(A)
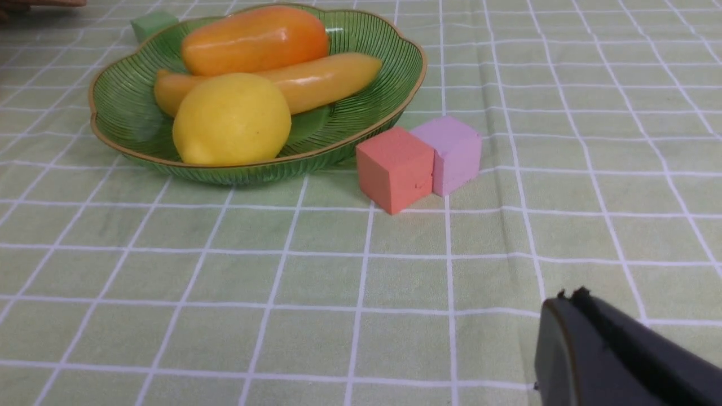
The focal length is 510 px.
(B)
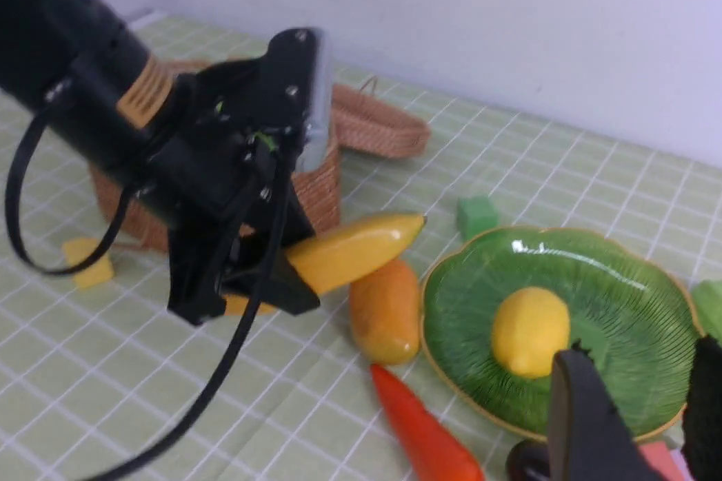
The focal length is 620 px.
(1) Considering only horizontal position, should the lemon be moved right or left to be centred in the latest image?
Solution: left
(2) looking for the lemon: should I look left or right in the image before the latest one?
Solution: left
